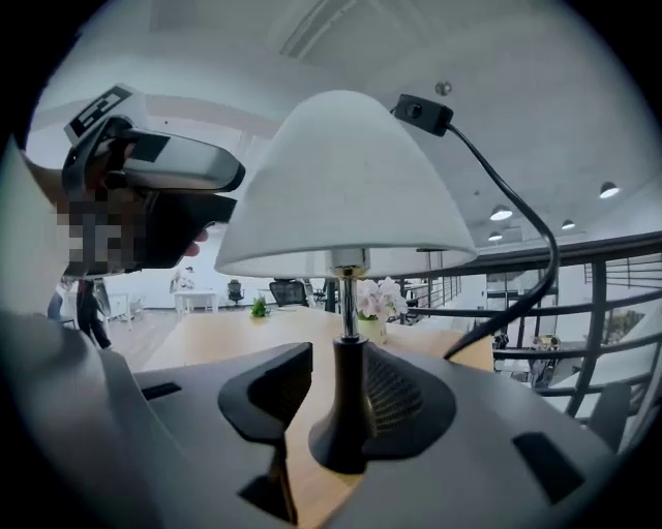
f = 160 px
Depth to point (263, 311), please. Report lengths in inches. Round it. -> 33 inches.
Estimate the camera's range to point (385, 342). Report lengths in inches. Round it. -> 17 inches.
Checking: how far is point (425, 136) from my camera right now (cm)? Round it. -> 208 centimetres.
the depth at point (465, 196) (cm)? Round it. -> 314 centimetres.
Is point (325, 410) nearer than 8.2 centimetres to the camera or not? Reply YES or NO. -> NO.
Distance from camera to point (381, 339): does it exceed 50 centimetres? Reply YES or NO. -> NO.
